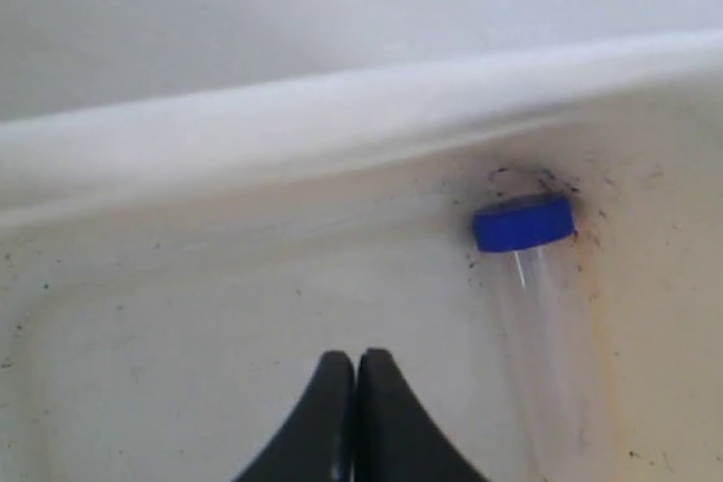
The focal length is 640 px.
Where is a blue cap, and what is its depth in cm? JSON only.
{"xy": [533, 221], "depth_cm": 23.2}
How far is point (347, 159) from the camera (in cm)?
22.9
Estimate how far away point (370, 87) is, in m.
0.224
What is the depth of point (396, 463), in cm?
8.0
